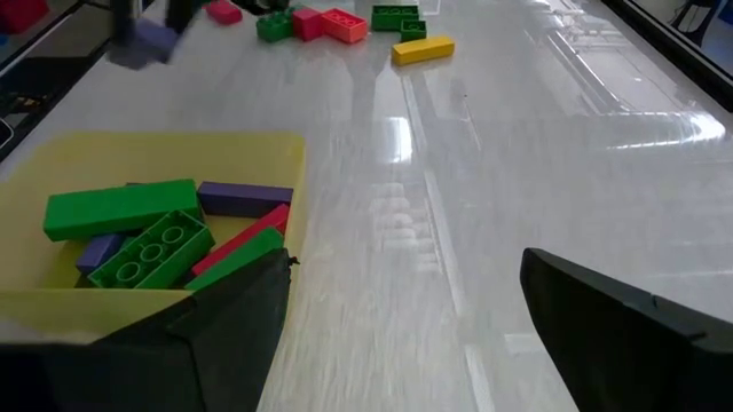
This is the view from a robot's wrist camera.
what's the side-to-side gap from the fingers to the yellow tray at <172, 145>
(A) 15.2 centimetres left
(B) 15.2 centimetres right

A

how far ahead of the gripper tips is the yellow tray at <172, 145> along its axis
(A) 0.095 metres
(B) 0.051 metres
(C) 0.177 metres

C

